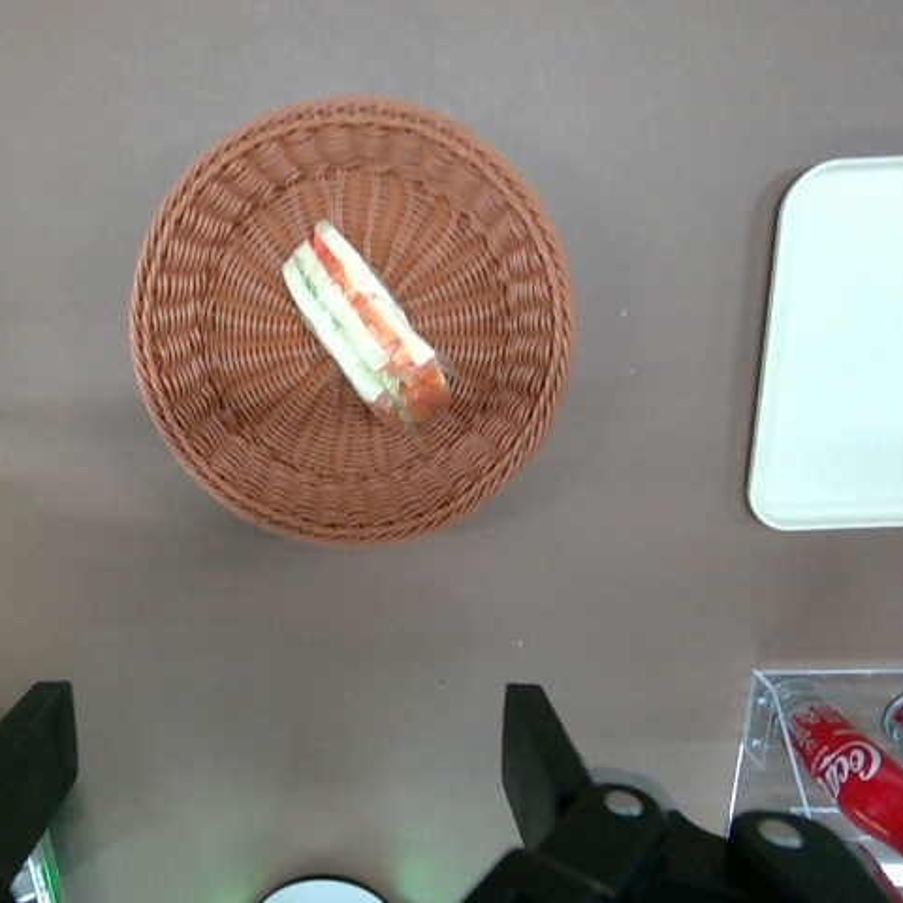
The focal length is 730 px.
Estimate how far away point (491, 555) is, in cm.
58.1
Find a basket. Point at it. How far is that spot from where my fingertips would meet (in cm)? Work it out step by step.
Where the fingertips would meet: pixel (295, 695), depth ≈ 16.3 cm
Basket: pixel (254, 409), depth ≈ 54.1 cm
Forward = object depth − fingertip depth = 54.1 − 16.3 = 37.8 cm
Right of the fingertips ≈ -5.8 cm
Down from the fingertips ≈ -9.1 cm
Straight-line distance = √(forward² + right² + down²) = √(37.8² + (-5.8)² + (-9.1)²) = 39.3 cm
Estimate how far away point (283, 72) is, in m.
0.485
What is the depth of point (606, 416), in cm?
54.5
